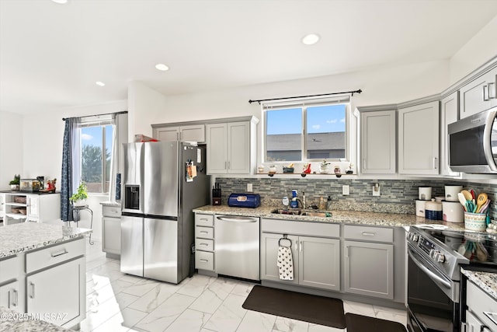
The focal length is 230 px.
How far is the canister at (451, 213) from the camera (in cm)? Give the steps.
Endpoints: (442, 211), (464, 211)
Real size ≈ 21.6 cm
Size in the image = 464 - 442 = 22 px
Depth = focal length × real size / size in the image = 230 × 21.6 / 22 = 225.8 cm
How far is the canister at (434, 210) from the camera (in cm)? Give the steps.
Endpoints: (433, 198), (433, 220)
Real size ≈ 22.8 cm
Size in the image = 220 - 198 = 22 px
Depth = focal length × real size / size in the image = 230 × 22.8 / 22 = 238.4 cm
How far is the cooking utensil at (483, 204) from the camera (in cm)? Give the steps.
Endpoints: (483, 192), (482, 213)
Real size ≈ 18.7 cm
Size in the image = √((483 - 482)² + (213 - 192)²) = 21 px
Depth = focal length × real size / size in the image = 230 × 18.7 / 21 = 204.8 cm
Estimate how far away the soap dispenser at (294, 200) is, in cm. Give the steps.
Endpoints: (294, 189), (294, 208)
Real size ≈ 25.8 cm
Size in the image = 208 - 189 = 19 px
Depth = focal length × real size / size in the image = 230 × 25.8 / 19 = 312.3 cm
